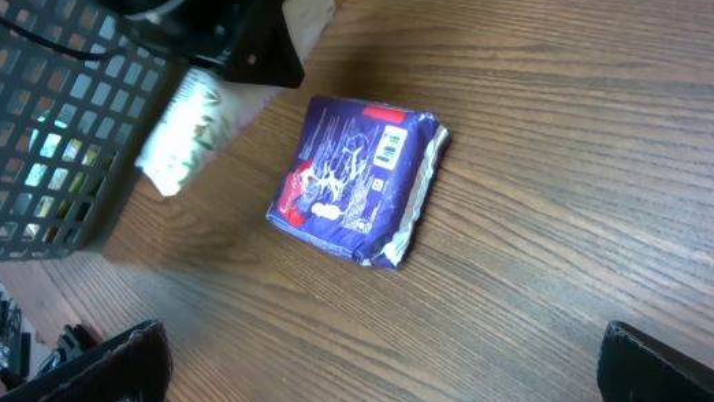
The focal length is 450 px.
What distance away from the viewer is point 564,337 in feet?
1.015

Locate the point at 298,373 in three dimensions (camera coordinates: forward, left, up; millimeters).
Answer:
(420, 53, -160)

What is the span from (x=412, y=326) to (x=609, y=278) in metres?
0.155

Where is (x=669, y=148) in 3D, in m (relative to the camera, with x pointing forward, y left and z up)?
(0.295, -0.219, 0.037)

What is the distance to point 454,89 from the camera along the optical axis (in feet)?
1.282

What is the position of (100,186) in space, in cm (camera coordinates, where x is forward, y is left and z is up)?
(56.6, 31.7, 1.9)

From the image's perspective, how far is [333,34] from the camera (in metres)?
0.481

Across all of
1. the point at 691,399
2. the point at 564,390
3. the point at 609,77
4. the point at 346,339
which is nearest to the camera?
the point at 691,399

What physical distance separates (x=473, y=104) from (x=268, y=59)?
17.9 cm

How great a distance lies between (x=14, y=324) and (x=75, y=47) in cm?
266.4

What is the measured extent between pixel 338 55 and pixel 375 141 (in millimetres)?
165

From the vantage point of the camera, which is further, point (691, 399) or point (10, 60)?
point (10, 60)

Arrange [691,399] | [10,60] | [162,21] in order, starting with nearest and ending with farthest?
[691,399] < [162,21] < [10,60]

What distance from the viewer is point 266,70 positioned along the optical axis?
1.009 feet

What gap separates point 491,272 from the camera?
34.4 centimetres

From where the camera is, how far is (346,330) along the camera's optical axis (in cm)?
40.2

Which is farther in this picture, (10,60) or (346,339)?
(10,60)

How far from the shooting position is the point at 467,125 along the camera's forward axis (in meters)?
0.378

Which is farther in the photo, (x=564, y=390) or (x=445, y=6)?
(x=445, y=6)

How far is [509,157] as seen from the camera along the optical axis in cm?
35.4

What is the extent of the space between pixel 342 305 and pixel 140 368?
0.328m

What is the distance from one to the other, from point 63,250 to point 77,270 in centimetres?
8.5

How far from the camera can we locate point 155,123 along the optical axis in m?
0.579
